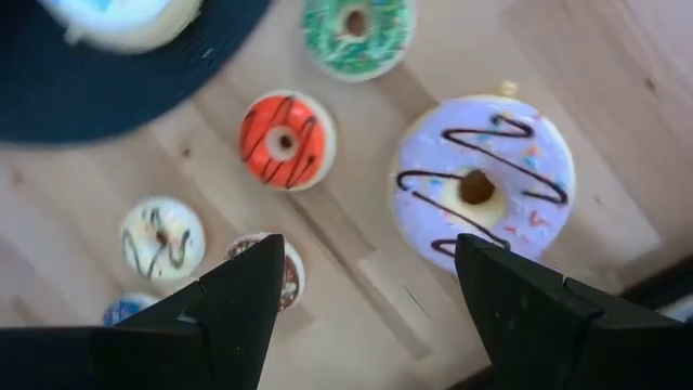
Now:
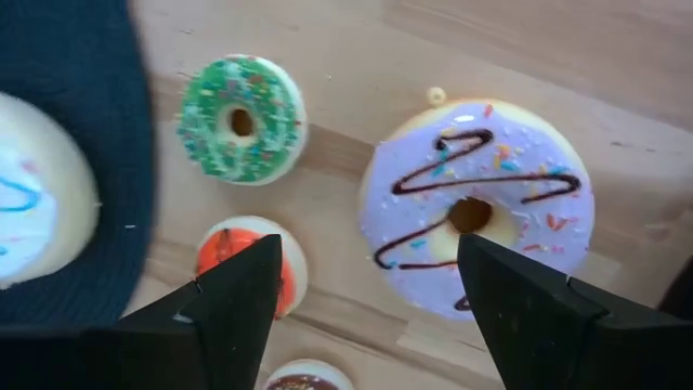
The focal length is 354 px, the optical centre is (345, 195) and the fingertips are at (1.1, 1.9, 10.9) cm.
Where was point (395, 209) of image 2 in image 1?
[436, 148]
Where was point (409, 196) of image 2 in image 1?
[453, 144]
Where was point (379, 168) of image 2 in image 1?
[443, 113]
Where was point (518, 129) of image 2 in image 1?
[551, 140]
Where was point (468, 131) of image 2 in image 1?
[520, 122]
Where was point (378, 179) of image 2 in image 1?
[437, 120]
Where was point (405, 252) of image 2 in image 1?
[423, 184]
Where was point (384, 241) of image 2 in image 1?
[415, 167]
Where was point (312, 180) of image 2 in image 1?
[374, 101]
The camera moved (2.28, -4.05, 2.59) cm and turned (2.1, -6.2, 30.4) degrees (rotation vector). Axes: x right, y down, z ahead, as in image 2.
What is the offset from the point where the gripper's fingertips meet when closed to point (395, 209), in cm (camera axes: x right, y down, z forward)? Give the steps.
Match in image 1: (436, 148)
Lens distortion: small
Corrected for the turn = (436, 148) rotated by (-2.1, 6.2, -30.4) degrees = (441, 109)
Shift in y = 109 - 209 = -100 px
Pixels from centre = 109 - 195 = -86 px
Depth = (focal length * move down - pixels from centre * move ahead) / shift = (354 * (-4.05) - (-86) * 2.59) / (-100) = (-1433.7 - (-222.74)) / (-100) = -1210.96 / (-100) = 12.1 cm
Right of the camera = (x - centre x) * depth / focal length = (395 - 345) * 12.1 / 354 = 1.7 cm
Down from the camera = (y - centre y) * depth / focal length = (209 - 195) * 12.1 / 354 = 0.5 cm
Offset = (right, down, depth) - fingertips = (1.7, 0.5, 12.1) - (1.1, 1.9, 10.9) = (0.6, -1.4, 1.2) cm
Between the fingers? no
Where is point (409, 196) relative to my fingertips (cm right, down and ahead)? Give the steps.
Match in image 1: (453, 144)
Lens distortion: small
Corrected for the turn = (453, 144) rotated by (-2.1, 6.2, -30.4) degrees = (455, 96)
Shift in y = 96 - 196 = -100 px
Pixels from centre = 96 - 195 = -99 px
Depth = (focal length * move down - pixels from centre * move ahead) / shift = (354 * (-4.05) - (-99) * 2.59) / (-100) = (-1433.7 - (-256.41)) / (-100) = -1177.29 / (-100) = 11.8 cm
Right of the camera = (x - centre x) * depth / focal length = (409 - 345) * 11.8 / 354 = 2.1 cm
Down from the camera = (y - centre y) * depth / focal length = (196 - 195) * 11.8 / 354 = 0.0 cm
Offset = (right, down, depth) - fingertips = (2.1, 0.0, 11.8) - (1.1, 1.9, 10.9) = (1.0, -1.9, 0.9) cm
Between the fingers? maybe
